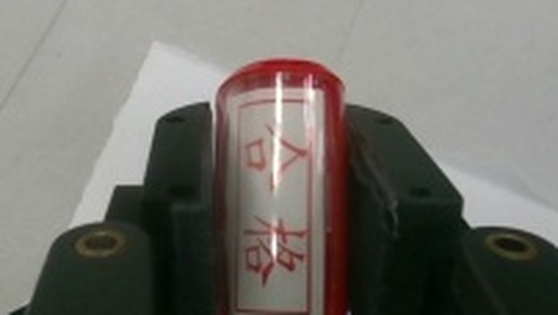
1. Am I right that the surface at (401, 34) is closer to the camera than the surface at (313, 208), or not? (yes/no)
no
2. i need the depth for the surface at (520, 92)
21.4 cm
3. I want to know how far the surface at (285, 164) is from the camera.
10.1 cm
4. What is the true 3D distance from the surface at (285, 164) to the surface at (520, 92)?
14.1 cm
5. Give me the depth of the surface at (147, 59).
19.7 cm
